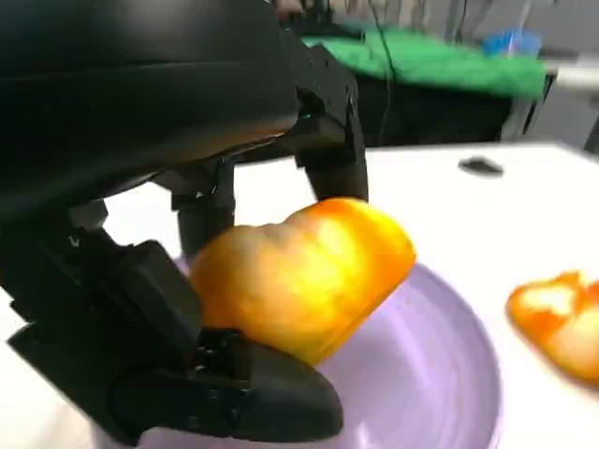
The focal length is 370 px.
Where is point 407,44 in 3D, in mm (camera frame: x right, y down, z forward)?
(254, -449, 900)

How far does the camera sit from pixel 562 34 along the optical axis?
1586mm

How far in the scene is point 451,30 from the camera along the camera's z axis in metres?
1.158

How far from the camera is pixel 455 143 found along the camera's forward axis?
0.744 metres

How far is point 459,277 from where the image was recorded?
0.278 metres

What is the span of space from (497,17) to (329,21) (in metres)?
1.138

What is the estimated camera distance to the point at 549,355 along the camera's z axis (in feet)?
0.679

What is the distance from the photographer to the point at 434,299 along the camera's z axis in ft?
0.743

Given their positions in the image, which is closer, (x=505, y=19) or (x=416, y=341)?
(x=416, y=341)

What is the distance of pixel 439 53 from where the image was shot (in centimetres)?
77.3

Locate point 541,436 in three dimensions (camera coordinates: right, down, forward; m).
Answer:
(0.112, 0.100, 0.173)

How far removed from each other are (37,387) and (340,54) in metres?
0.668

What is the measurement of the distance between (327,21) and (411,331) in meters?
1.034

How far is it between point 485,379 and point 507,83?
67.7 cm

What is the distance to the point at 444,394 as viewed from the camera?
0.183 metres

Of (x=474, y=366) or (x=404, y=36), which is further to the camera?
(x=404, y=36)

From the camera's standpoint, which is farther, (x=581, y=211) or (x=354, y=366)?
(x=581, y=211)

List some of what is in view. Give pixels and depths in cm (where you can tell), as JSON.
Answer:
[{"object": "bread", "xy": [299, 277]}, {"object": "plate", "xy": [421, 374], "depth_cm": 19.6}]
